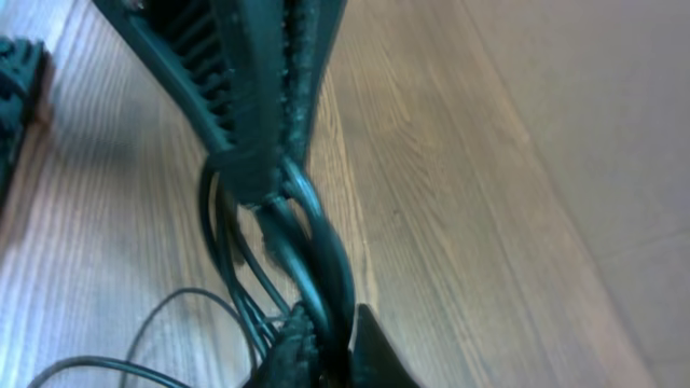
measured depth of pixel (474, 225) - 50.0 cm.
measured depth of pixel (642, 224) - 48.3 cm.
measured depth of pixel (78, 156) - 37.7 cm.
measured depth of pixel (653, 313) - 46.9 cm.
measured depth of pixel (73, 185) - 36.2 cm.
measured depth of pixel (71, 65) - 43.0 cm.
